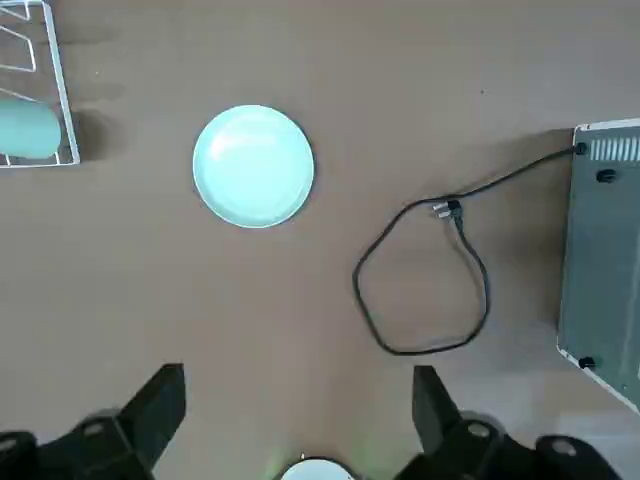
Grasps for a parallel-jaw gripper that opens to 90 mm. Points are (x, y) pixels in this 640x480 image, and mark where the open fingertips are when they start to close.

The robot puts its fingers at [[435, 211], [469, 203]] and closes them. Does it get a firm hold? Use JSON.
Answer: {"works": true}

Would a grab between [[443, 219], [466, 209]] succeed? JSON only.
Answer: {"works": true}

